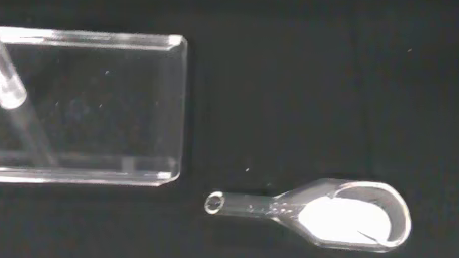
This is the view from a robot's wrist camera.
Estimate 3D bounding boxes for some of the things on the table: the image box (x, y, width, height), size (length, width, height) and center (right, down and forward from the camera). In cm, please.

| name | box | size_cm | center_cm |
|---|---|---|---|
| glass weighing funnel | [204, 179, 207, 73] | [10.6, 3.2, 2.0] | [4.1, 4.3, 33.5] |

